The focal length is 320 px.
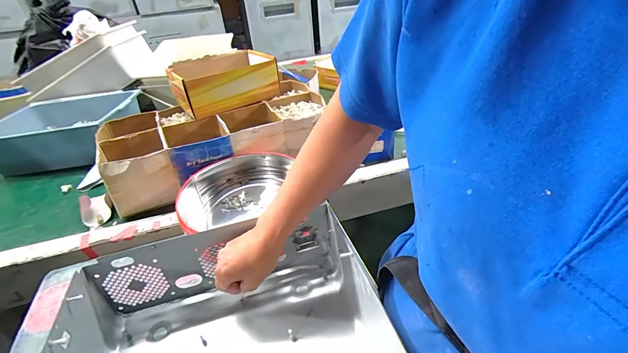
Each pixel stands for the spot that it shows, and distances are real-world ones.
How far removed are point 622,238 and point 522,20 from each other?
97mm

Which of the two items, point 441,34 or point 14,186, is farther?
point 14,186

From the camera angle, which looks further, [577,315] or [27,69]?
[27,69]

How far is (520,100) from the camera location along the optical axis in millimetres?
146

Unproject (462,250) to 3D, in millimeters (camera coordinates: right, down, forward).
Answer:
(80, 40, 172)

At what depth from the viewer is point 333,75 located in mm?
1125

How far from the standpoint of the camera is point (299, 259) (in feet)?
1.648

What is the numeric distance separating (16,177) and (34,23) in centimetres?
46.9

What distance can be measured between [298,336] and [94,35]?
1037mm

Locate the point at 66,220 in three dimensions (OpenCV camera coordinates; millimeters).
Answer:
(-518, 91, 663)

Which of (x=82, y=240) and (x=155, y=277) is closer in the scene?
(x=155, y=277)

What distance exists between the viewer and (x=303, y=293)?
457 mm

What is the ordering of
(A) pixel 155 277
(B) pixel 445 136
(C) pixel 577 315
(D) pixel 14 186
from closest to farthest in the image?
1. (C) pixel 577 315
2. (B) pixel 445 136
3. (A) pixel 155 277
4. (D) pixel 14 186

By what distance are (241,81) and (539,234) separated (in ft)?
2.303

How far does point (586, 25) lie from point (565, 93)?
0.088ft

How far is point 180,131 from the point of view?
0.722 m

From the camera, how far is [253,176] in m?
0.700

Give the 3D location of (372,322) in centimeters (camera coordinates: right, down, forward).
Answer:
(6.6, 16.5, 35.7)

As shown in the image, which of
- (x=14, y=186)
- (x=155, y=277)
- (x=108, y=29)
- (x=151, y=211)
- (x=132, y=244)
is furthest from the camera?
(x=108, y=29)

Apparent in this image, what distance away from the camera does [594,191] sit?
128 mm

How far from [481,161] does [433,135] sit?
3.8 cm

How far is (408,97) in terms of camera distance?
0.224 metres

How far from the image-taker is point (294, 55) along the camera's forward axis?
1.613 m
